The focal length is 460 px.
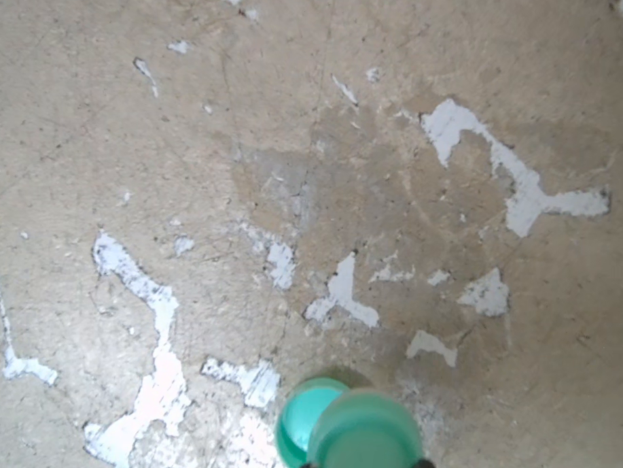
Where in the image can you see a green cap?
(299,429)

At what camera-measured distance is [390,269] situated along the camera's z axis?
0.451ft

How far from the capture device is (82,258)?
143 mm

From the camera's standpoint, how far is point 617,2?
5.08 inches

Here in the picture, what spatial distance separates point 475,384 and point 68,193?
0.133 metres

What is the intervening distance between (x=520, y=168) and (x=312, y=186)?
6.3 cm

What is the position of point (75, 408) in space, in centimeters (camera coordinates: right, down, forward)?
(-6.9, 4.8, 14.6)

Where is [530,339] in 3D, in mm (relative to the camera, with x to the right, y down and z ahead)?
(68, 30, 136)

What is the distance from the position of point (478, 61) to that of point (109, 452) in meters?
0.156

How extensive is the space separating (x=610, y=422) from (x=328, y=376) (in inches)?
3.52

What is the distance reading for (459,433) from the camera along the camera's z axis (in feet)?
0.455

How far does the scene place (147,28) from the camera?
13.9 centimetres

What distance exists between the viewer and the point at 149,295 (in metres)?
0.143

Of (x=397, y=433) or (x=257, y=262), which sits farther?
(x=257, y=262)

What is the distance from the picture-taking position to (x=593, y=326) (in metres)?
0.134

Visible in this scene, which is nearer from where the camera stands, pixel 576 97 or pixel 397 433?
pixel 397 433

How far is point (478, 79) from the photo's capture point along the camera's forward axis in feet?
0.436
